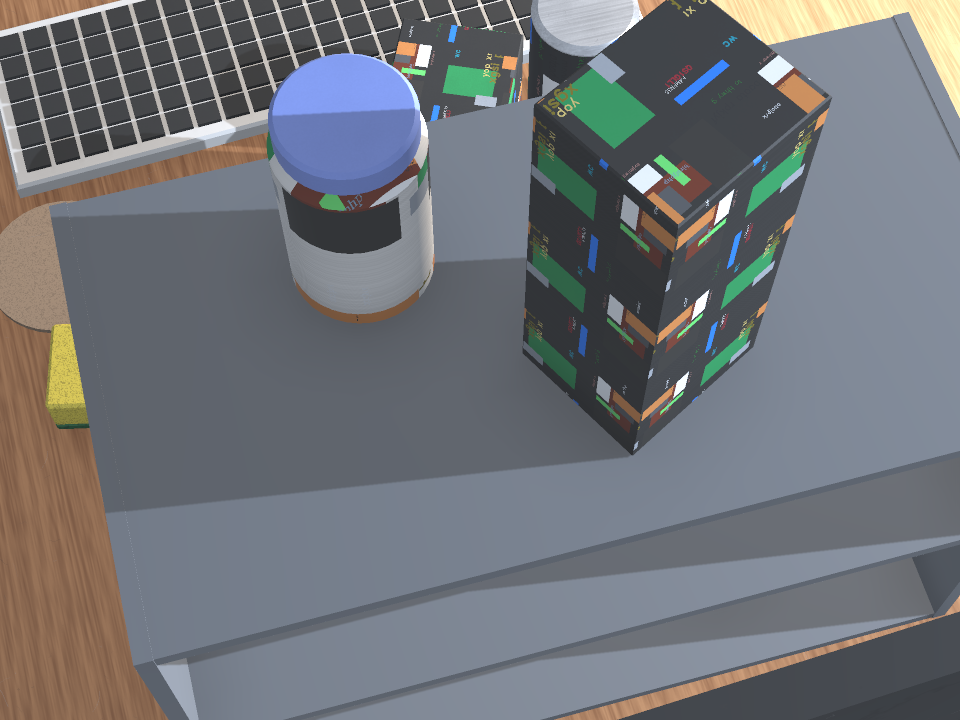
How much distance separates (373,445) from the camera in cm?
72.0

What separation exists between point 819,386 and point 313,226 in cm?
23.2

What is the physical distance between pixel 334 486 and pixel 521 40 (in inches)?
12.71

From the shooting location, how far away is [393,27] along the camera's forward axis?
1144mm

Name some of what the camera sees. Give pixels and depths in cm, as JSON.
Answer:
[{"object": "box", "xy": [662, 212], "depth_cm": 55.2}]

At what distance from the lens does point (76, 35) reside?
1139 mm

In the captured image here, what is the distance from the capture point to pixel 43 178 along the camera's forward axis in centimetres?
109.1

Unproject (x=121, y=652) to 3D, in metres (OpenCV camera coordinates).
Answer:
(-0.205, 0.168, 0.964)

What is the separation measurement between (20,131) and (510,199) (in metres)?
0.46

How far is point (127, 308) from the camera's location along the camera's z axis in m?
0.75

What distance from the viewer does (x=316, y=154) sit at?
64.4 cm

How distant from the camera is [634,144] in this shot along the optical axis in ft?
1.85

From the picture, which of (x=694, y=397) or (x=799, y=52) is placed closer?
(x=694, y=397)

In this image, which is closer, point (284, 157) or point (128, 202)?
point (284, 157)

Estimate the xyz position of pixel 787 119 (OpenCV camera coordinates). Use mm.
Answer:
(104, -81, 568)

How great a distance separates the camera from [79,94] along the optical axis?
1.12 m

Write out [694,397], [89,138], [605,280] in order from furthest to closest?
[89,138], [694,397], [605,280]

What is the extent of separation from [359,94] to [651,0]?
22.13 inches
